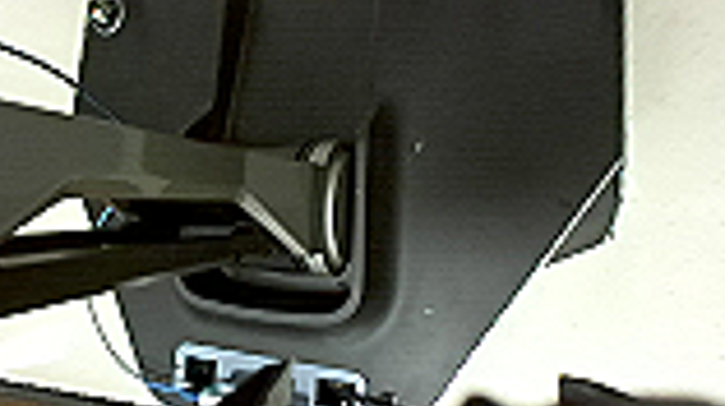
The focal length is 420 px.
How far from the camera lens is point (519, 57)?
38.7 centimetres

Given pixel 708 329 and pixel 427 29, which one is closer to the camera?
pixel 427 29

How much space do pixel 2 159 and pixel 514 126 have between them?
359 millimetres

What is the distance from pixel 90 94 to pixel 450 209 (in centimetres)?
45.0

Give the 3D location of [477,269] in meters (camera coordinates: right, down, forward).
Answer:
(0.103, 0.060, 0.373)

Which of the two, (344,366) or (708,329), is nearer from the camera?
(344,366)

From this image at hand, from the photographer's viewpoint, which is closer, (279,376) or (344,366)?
(279,376)

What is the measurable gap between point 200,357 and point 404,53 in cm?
39.0

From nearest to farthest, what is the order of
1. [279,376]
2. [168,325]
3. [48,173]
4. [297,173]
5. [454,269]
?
1. [279,376]
2. [48,173]
3. [297,173]
4. [454,269]
5. [168,325]

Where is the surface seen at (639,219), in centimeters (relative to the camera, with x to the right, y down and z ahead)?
(39.6, 2.3, 59.8)

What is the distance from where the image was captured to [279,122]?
0.48 m

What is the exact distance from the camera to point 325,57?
0.47 m

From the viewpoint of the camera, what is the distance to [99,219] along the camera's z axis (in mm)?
500

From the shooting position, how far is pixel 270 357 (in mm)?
424

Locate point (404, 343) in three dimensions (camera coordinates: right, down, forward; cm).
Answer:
(3.8, 12.9, 38.2)

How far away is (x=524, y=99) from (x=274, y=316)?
0.31 meters

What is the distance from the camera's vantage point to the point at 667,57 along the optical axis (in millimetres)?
587

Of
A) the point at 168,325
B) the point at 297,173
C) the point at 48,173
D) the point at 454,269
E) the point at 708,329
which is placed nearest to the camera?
the point at 48,173

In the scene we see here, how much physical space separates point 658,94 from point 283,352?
23.90 inches

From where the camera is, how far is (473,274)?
373mm

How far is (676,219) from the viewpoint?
587 mm

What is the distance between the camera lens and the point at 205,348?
1.500 feet

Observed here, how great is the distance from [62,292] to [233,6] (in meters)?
0.43
